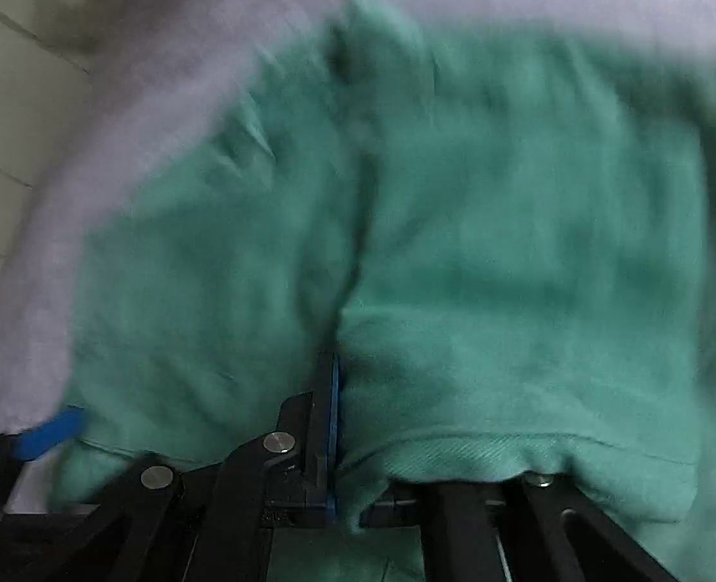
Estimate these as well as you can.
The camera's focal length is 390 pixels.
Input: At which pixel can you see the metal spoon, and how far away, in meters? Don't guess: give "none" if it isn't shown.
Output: none
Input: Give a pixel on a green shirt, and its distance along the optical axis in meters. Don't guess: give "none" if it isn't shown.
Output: <509, 244>, 0.134 m
